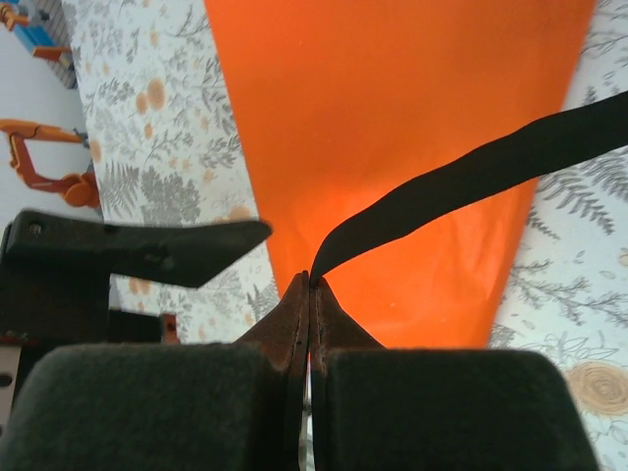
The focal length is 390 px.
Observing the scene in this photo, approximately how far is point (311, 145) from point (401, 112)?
0.080 metres

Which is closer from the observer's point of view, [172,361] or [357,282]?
[172,361]

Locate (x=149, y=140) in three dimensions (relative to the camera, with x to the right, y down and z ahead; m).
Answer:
(-0.234, -0.131, 0.541)

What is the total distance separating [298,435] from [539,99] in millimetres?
241

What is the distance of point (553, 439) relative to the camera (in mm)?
30

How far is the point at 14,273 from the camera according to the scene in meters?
0.177

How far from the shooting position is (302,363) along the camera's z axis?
70 mm

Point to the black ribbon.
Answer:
(471, 172)

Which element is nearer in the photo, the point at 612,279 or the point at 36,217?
the point at 36,217

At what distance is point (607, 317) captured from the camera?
0.832 ft

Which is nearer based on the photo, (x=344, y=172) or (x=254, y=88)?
(x=344, y=172)

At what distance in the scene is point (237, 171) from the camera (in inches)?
17.41

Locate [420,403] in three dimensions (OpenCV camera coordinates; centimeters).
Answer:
(0.9, 1.4, 3.1)

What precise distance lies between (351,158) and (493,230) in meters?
0.111

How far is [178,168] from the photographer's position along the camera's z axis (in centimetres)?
51.3

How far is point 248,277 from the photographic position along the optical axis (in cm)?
46.7

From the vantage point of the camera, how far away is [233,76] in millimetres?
337

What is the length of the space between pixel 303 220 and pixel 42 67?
0.627 m
